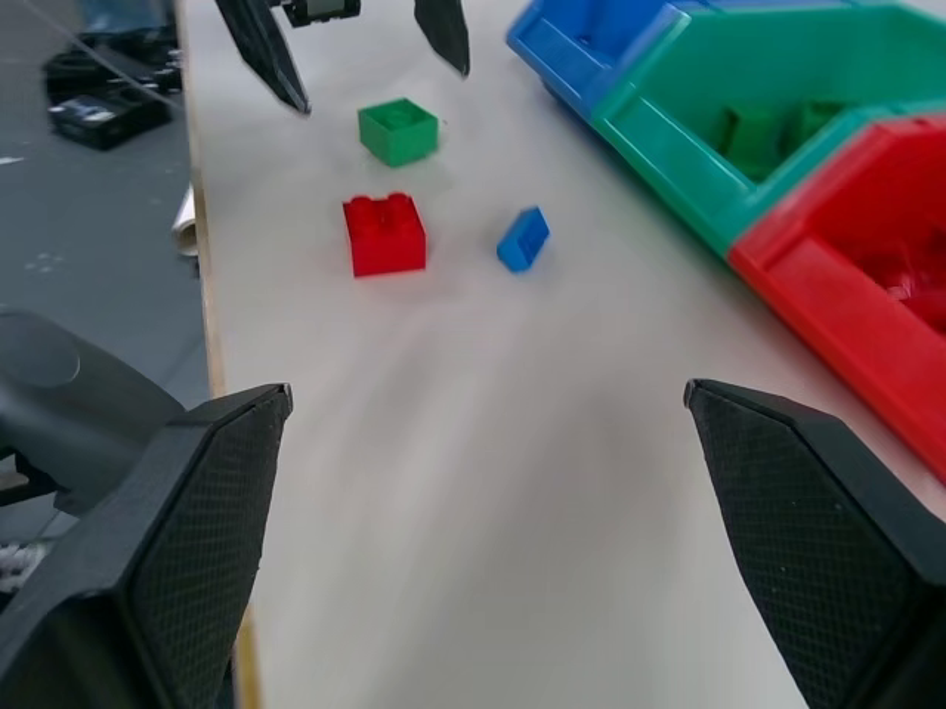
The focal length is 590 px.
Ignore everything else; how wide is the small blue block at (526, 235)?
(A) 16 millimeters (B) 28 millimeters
(A)
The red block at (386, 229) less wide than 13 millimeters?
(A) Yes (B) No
(B)
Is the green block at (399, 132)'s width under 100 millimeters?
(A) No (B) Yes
(B)
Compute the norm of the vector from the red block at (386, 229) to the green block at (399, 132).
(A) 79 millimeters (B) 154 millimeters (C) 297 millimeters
(A)
